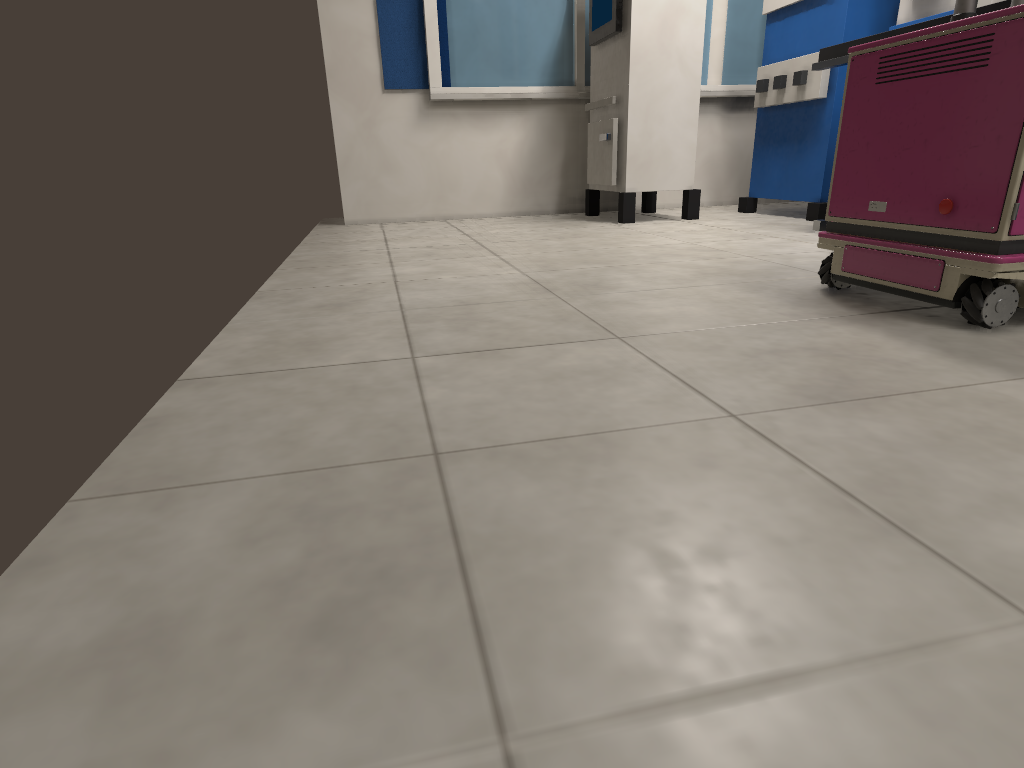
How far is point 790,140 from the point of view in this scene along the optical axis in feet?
11.818

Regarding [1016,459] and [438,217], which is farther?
[438,217]

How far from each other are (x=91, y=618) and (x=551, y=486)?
47.3 cm

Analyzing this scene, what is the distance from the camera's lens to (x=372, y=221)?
4195 mm

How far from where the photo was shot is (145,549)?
630 millimetres

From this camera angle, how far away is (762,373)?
1.076 m

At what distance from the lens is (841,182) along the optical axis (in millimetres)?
1599

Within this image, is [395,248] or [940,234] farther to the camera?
[395,248]

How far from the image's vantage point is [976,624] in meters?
0.494

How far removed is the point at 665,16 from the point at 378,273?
2.391 meters

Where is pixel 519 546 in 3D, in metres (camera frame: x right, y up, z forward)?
(0.008, -0.167, 0.614)

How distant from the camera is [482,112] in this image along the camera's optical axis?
13.509 ft

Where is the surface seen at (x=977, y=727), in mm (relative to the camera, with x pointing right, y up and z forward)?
(317, -234, 406)

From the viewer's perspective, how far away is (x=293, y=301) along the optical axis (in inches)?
70.83

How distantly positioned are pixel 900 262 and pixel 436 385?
1164 millimetres

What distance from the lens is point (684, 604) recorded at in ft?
1.729

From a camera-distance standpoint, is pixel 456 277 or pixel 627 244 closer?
pixel 456 277

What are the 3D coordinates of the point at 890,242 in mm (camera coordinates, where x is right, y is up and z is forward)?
(923, 345, 1457)

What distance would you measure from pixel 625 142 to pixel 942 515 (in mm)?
3297

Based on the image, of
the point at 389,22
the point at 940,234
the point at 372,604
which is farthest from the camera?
the point at 389,22

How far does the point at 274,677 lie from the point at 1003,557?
668 millimetres

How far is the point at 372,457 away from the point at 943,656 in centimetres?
64.1

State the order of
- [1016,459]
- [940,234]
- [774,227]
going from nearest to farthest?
[1016,459], [940,234], [774,227]
